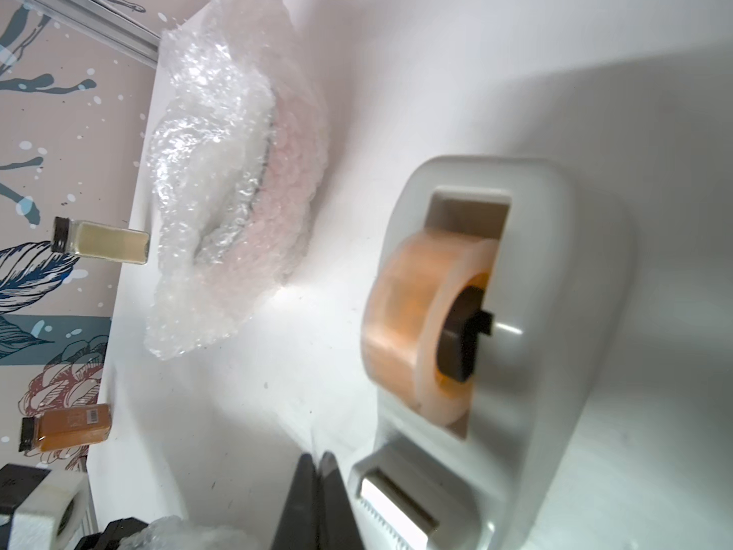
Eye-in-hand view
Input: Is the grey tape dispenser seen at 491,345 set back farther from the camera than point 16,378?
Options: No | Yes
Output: No
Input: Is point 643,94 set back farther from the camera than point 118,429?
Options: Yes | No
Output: No
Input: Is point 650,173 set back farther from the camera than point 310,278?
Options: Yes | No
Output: No
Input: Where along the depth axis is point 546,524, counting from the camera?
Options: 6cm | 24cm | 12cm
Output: 12cm
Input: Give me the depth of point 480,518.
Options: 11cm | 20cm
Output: 11cm
